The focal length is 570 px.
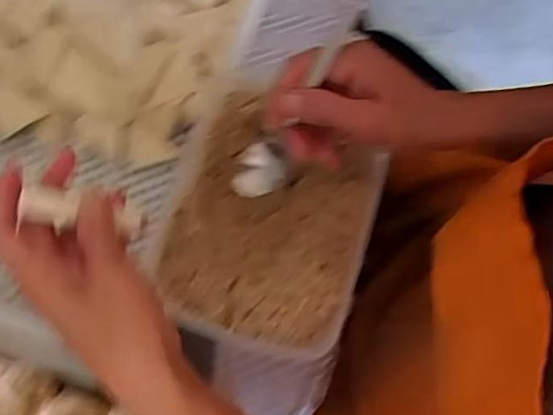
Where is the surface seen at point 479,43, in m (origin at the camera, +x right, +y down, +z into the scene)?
(0.499, -0.403, 1.408)

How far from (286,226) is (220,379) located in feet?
0.433

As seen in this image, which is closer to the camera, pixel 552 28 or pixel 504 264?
pixel 504 264

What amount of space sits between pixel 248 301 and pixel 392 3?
121.6 centimetres

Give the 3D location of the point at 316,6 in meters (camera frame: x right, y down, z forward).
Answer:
(0.040, -0.201, 0.570)

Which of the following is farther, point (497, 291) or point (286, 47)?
point (286, 47)

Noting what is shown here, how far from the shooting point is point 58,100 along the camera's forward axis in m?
0.476

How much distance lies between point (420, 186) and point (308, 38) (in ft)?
0.602

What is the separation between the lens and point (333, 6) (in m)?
0.570

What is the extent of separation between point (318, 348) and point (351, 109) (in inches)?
6.79

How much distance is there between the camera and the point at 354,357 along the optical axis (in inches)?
19.61

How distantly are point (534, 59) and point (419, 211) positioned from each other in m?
1.050

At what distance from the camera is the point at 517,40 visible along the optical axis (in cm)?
141.0

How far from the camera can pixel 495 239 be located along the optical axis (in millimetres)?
282

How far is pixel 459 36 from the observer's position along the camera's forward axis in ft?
4.663

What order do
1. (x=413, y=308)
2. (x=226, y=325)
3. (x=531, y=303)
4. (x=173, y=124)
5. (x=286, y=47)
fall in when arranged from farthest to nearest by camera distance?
(x=286, y=47) → (x=173, y=124) → (x=413, y=308) → (x=226, y=325) → (x=531, y=303)

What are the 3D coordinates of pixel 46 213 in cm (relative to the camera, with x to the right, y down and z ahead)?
(-13.2, 0.4, 32.4)

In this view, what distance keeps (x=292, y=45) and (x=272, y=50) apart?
23 millimetres

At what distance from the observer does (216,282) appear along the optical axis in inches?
15.95

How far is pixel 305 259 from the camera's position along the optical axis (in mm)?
432

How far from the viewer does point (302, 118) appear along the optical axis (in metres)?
0.373

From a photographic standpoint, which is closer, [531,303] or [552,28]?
[531,303]

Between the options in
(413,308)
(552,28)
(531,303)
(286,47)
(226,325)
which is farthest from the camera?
(552,28)
